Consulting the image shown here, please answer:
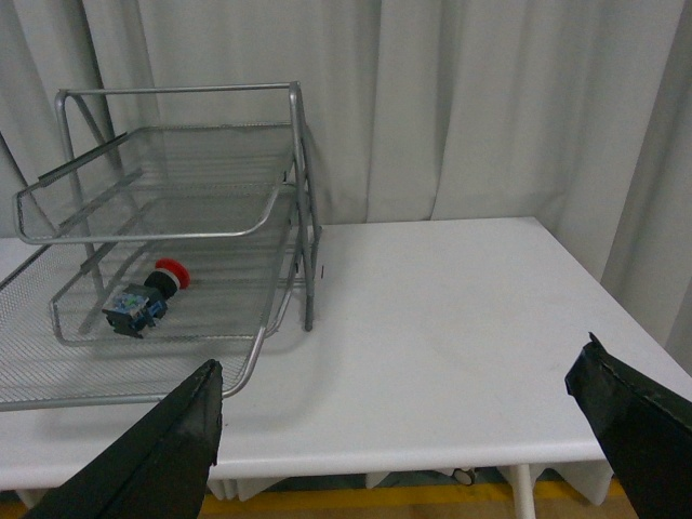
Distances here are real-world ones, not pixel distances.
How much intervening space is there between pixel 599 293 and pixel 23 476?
0.667 meters

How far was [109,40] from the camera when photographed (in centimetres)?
57.7

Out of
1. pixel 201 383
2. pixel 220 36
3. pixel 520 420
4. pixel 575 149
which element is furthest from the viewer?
pixel 575 149

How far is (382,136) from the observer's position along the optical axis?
665 millimetres

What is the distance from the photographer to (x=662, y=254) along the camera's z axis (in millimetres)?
709

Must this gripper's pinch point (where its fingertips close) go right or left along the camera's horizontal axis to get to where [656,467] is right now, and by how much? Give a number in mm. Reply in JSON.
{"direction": "right", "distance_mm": 48}

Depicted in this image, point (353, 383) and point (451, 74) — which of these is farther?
point (451, 74)

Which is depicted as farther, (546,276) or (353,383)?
(546,276)

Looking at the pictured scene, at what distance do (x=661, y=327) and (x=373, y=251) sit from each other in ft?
1.725

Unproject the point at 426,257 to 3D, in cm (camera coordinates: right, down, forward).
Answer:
(12.2, -1.0, 65.6)

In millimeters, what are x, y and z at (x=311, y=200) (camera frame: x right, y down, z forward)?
(-49, -92, 616)

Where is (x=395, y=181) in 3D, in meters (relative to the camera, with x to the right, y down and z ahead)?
(0.080, -0.137, 0.707)

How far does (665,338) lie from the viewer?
2.413ft

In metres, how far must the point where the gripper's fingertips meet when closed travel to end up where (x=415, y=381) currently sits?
0.365

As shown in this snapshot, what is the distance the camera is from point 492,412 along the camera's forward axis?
1.344 feet

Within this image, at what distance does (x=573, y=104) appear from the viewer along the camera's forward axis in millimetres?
657

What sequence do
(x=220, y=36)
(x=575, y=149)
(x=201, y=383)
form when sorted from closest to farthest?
(x=201, y=383)
(x=220, y=36)
(x=575, y=149)

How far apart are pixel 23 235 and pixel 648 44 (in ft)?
2.556

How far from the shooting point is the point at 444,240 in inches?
27.62

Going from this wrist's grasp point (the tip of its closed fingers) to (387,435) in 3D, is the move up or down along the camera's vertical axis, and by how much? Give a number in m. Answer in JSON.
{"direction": "down", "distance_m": 0.133}

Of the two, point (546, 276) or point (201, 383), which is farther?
point (546, 276)

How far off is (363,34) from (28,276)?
20.04 inches

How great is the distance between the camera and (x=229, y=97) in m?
0.635

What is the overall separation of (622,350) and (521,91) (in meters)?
0.389

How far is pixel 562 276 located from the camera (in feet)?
1.998

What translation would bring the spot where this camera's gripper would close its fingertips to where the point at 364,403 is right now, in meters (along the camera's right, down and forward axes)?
(0.010, 0.114, 0.322)

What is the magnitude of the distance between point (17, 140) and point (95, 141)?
132 millimetres
